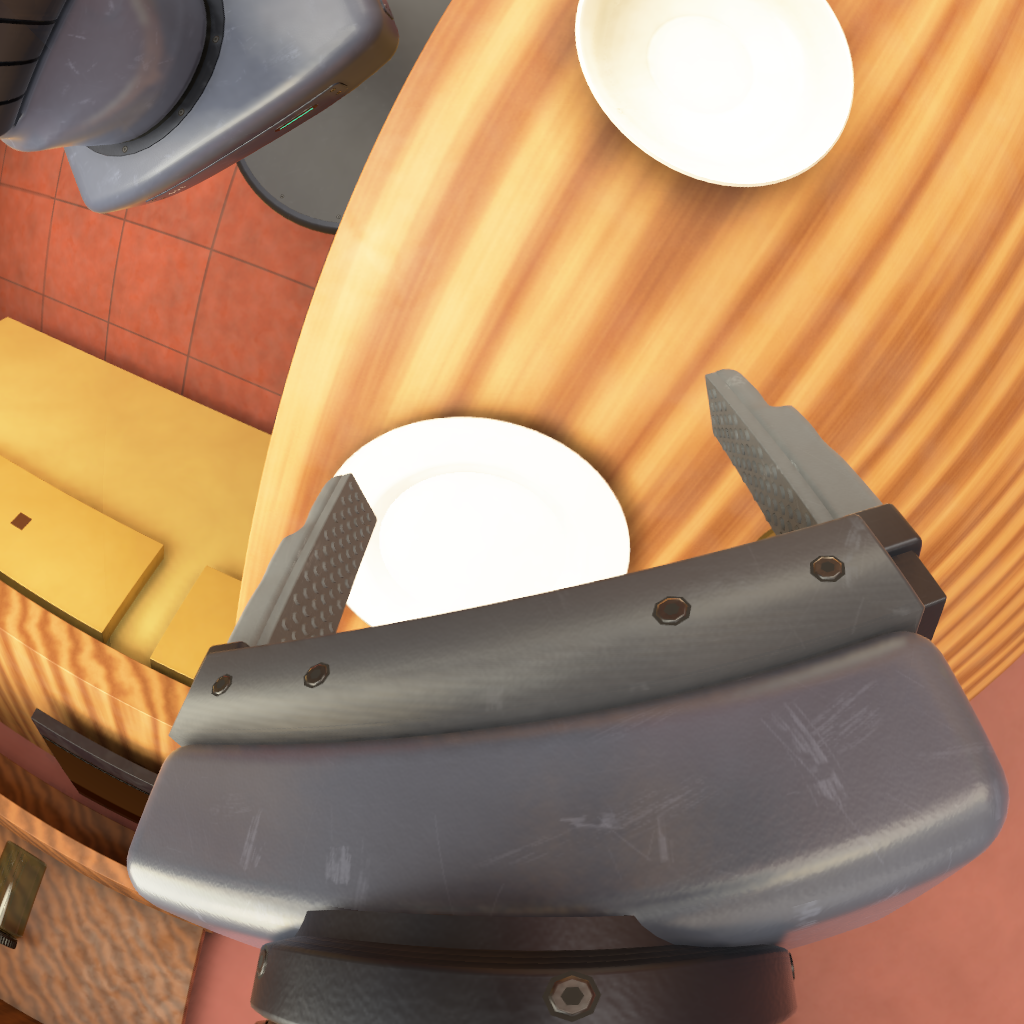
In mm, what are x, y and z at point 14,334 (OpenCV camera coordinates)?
(-1551, -553, 1025)

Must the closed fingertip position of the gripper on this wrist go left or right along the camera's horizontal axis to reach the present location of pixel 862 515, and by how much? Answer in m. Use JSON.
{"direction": "right", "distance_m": 0.054}

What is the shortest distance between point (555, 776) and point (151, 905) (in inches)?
48.22

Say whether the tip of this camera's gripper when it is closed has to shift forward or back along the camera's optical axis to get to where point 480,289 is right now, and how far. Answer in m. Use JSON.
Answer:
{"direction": "forward", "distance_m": 0.158}

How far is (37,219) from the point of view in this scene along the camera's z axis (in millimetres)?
953

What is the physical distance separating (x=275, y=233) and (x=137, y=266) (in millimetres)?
472

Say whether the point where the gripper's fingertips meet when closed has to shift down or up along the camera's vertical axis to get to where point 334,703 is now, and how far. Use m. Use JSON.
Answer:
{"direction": "down", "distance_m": 0.045}

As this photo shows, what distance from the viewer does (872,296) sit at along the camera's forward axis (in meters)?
0.294

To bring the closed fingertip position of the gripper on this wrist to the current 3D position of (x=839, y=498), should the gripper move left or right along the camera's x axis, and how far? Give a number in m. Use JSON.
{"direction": "right", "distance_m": 0.054}

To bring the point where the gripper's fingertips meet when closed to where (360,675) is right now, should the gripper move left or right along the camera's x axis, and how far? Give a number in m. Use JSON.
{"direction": "left", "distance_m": 0.026}

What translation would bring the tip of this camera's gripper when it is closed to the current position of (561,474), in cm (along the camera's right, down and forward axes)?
(3.1, -0.8, 21.9)

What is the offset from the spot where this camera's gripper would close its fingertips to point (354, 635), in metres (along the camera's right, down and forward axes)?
(-0.029, 0.037, -0.080)

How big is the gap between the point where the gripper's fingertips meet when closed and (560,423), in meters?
0.220

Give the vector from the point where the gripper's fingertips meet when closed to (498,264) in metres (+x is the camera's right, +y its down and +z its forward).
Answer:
(-0.013, -0.137, 0.148)

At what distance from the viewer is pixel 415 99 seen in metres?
0.240

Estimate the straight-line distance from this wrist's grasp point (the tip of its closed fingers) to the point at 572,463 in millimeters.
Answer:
216

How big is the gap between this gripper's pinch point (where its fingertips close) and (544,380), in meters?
0.208

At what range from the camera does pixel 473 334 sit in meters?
0.331

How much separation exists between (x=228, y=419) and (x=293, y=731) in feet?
4.805

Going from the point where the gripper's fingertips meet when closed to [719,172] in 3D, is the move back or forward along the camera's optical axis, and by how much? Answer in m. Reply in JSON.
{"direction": "forward", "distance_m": 0.073}
